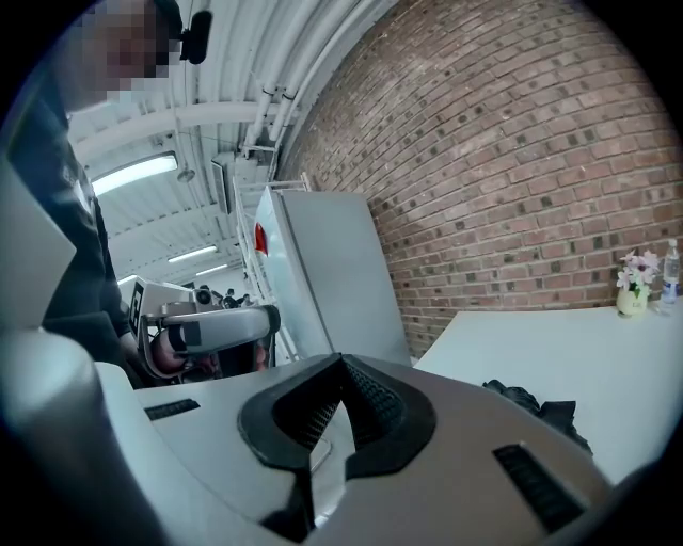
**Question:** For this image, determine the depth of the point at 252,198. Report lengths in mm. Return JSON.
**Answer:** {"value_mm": 1107}

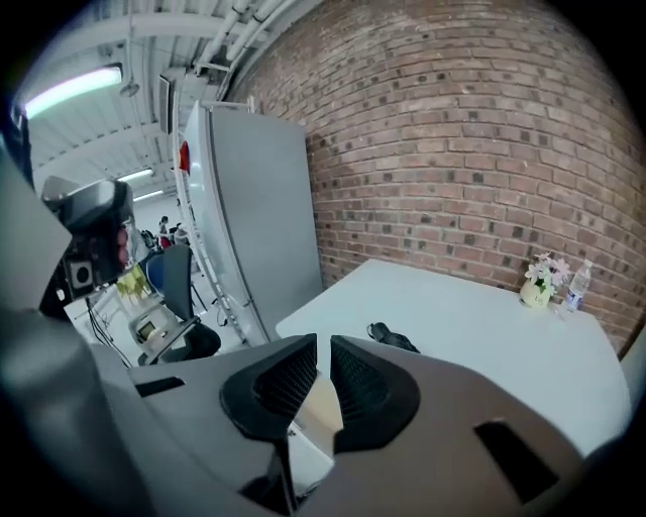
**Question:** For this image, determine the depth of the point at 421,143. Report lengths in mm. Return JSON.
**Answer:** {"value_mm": 451}

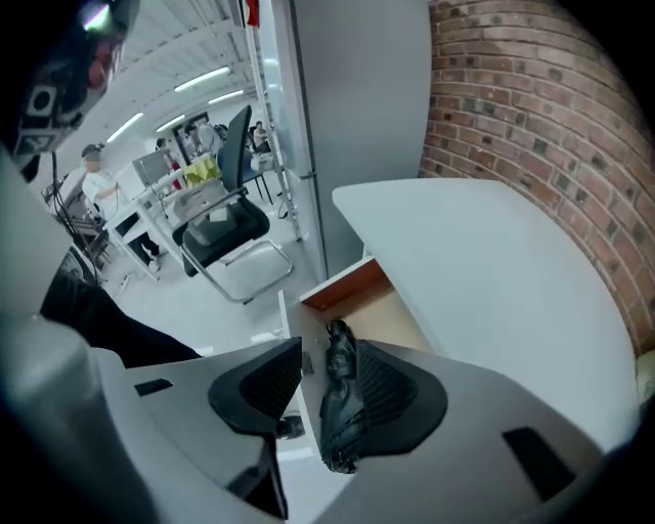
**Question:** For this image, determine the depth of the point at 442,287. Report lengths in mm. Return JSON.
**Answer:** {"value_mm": 110}

